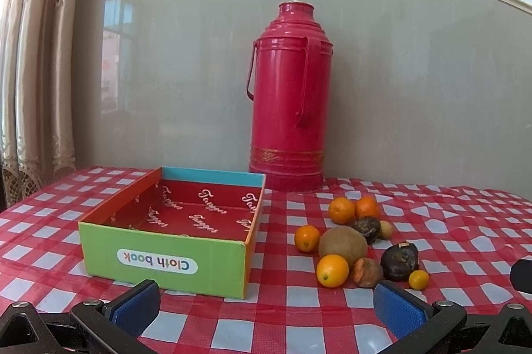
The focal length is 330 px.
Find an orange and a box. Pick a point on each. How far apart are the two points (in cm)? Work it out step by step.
Orange: pixel (332, 268), depth ≈ 28.0 cm
Box: pixel (158, 242), depth ≈ 24.6 cm
Difference across the image ≈ 14.5 cm
Depth difference = 28.0 − 24.6 = 3.4 cm
Total distance = √(difference across the image² + depth difference²) = √(14.5² + 3.4²) = 14.9 cm
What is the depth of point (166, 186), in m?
0.457
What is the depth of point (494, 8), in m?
0.533
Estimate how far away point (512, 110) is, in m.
0.608
